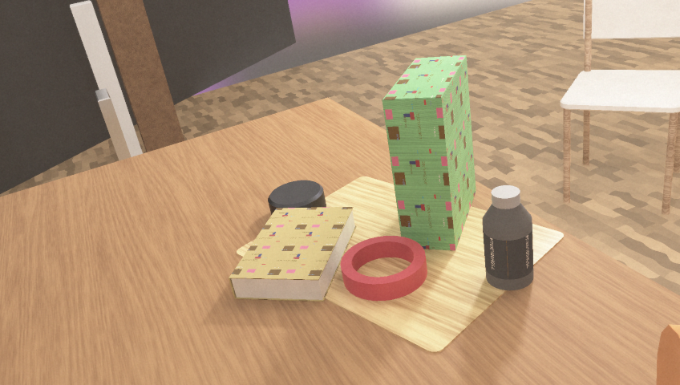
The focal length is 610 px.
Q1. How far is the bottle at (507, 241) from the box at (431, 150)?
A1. Straight line: 139 millimeters.

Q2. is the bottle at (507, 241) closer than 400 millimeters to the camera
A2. no

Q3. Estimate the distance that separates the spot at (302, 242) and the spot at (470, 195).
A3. I get 249 millimeters.

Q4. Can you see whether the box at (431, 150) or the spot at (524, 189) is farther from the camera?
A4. The spot at (524, 189) is further away.

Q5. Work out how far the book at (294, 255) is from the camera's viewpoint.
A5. About 770 millimeters.

